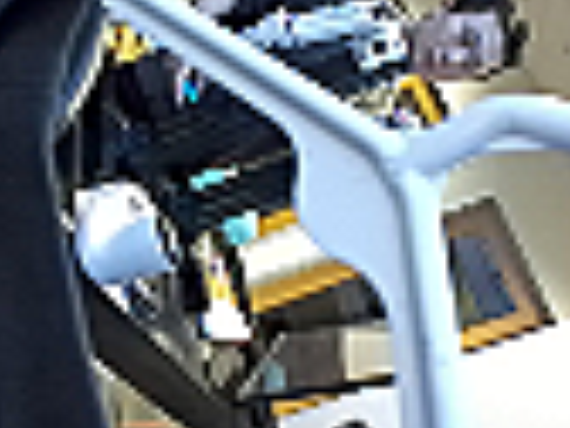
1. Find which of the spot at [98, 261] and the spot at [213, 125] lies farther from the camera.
the spot at [213, 125]
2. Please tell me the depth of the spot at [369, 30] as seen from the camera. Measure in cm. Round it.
115cm
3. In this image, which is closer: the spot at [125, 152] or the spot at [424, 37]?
the spot at [125, 152]
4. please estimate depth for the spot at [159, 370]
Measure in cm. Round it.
105cm
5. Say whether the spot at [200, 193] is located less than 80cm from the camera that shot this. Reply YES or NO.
NO
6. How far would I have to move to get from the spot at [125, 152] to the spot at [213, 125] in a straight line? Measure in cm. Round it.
19cm
